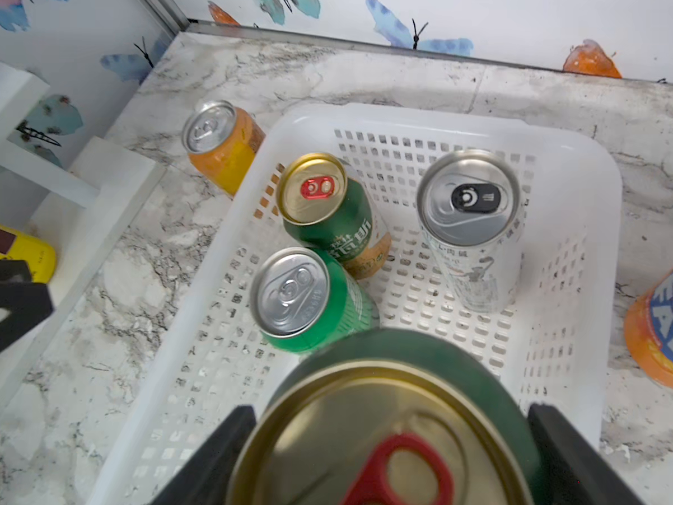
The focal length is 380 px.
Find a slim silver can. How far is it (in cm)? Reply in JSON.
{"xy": [469, 200], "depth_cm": 19.6}
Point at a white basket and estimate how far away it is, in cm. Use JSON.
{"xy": [540, 344], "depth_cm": 26.1}
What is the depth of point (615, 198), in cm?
22.5
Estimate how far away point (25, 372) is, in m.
0.403
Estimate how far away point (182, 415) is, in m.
0.260
